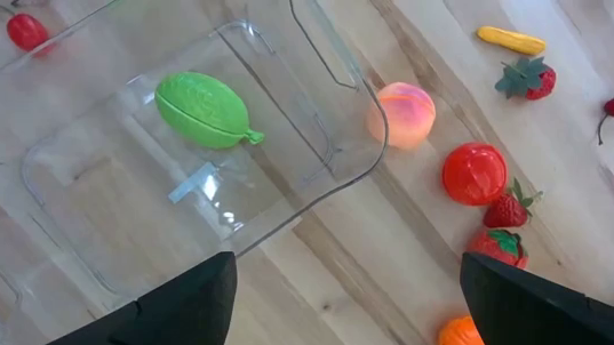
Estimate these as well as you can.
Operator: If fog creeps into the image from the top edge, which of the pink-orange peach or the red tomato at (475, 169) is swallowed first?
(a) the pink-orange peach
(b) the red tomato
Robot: (a) the pink-orange peach
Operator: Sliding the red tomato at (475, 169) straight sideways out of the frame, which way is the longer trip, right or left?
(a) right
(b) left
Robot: (b) left
